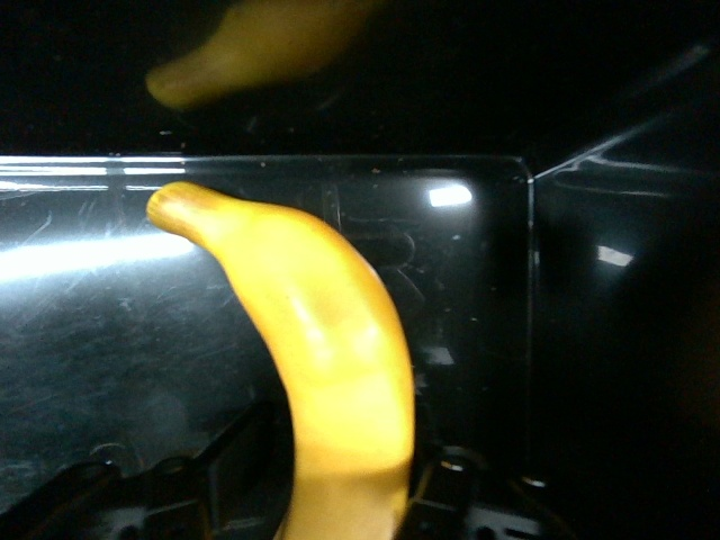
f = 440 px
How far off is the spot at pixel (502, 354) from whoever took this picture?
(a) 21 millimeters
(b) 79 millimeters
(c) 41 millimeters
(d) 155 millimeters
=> (d)
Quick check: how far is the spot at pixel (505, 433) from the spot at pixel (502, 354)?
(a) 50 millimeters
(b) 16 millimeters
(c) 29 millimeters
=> (c)
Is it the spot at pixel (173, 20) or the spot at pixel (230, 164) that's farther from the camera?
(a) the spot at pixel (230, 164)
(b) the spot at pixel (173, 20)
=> (a)
